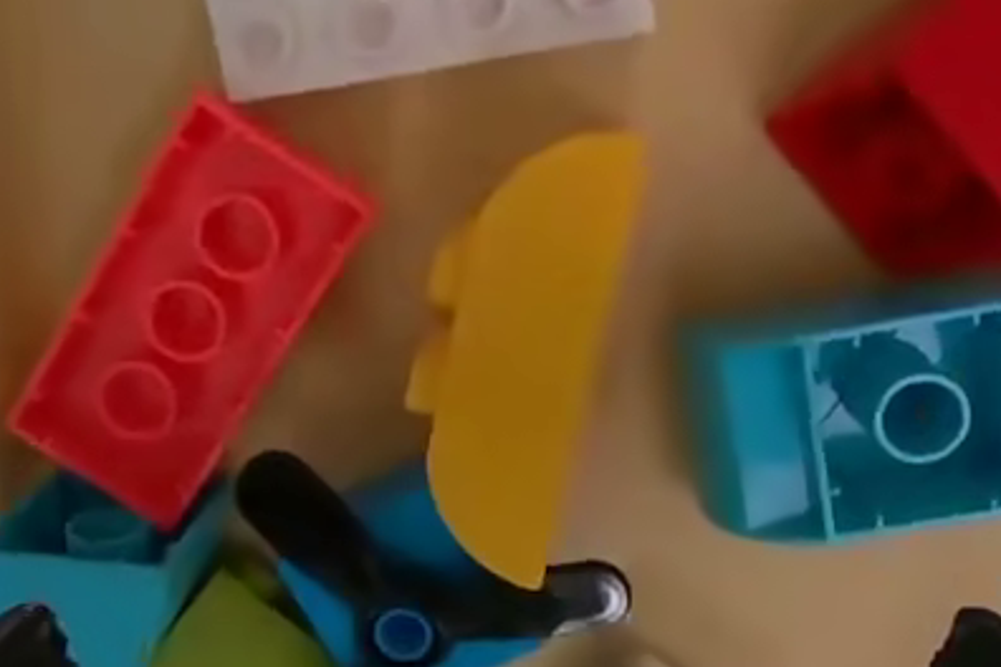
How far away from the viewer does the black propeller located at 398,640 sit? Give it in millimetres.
152 millimetres
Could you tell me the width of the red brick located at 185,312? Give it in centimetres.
3.3 centimetres
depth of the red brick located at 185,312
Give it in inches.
6.3 inches
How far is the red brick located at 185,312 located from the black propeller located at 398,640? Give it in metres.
0.062 metres
